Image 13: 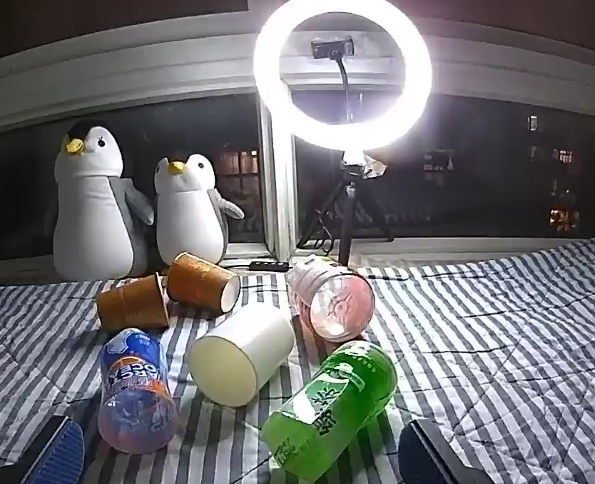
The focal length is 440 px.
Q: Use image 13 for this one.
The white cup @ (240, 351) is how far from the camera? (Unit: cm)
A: Measured from the camera, the white cup @ (240, 351) is 37.4 centimetres away.
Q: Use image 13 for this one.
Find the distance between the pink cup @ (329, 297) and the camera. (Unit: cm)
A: The camera is separated from the pink cup @ (329, 297) by 49.0 centimetres.
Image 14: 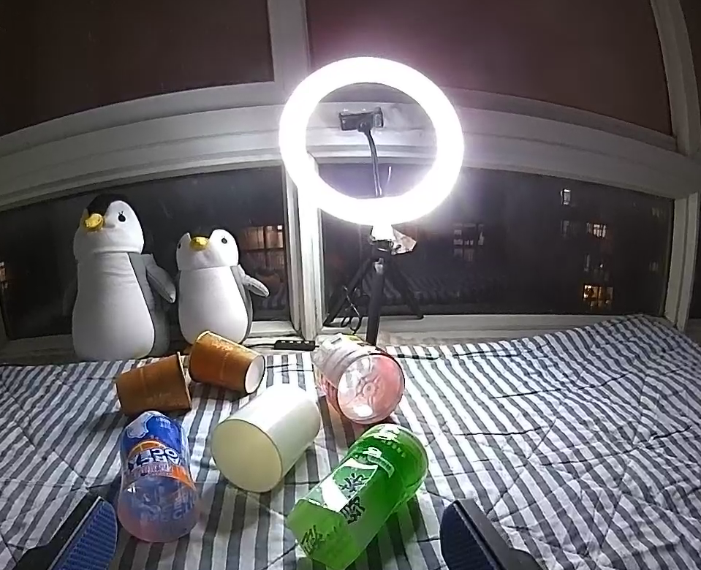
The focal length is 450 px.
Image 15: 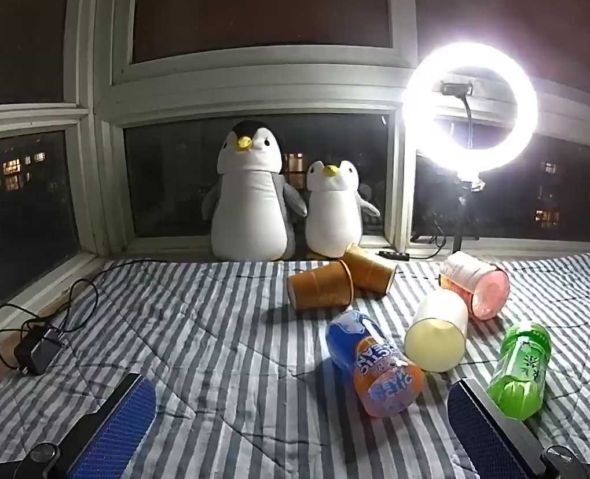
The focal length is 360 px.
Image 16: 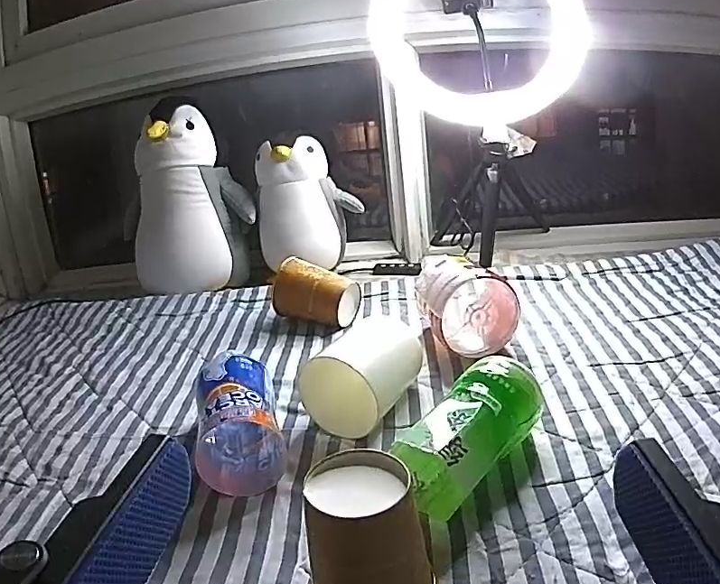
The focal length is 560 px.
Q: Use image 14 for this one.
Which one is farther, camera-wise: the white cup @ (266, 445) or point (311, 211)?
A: Of the two, the white cup @ (266, 445) and point (311, 211), the farther is point (311, 211).
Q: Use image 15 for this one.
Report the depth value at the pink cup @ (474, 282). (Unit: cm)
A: The pink cup @ (474, 282) sits 47.1 centimetres from the camera.
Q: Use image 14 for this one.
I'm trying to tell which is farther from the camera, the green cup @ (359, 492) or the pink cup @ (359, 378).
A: Given the green cup @ (359, 492) and the pink cup @ (359, 378), the farther one from the lens is the pink cup.
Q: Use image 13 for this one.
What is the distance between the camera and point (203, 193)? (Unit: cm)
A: From where the picture was taken, point (203, 193) is about 73.8 centimetres away.
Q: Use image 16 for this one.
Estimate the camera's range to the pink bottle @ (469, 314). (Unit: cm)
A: The pink bottle @ (469, 314) sits 52.1 centimetres from the camera.
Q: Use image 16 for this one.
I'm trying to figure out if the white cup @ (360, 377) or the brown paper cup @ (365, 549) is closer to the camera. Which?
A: When the white cup @ (360, 377) and the brown paper cup @ (365, 549) are compared by distance to the camera, the closer is the brown paper cup.
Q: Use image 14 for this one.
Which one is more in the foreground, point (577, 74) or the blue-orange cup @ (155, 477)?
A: Of the blue-orange cup @ (155, 477) and point (577, 74), the one nearer the lens is the blue-orange cup @ (155, 477).
